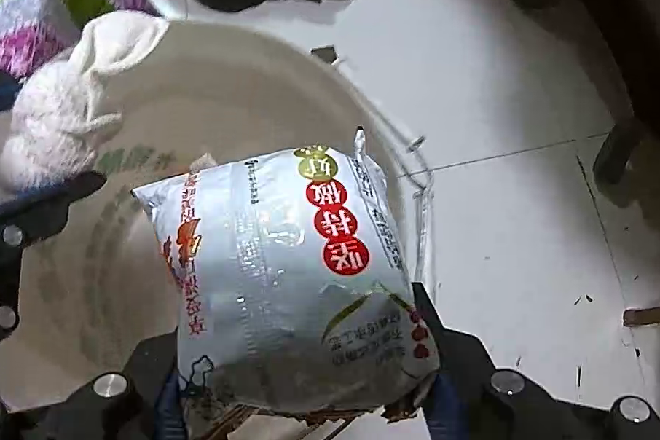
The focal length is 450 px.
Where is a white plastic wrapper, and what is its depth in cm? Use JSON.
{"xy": [299, 316], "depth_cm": 8.0}
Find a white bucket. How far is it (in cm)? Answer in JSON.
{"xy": [231, 92], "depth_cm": 29.2}
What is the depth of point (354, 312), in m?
0.080
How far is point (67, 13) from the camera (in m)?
0.371
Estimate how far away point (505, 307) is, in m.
0.758
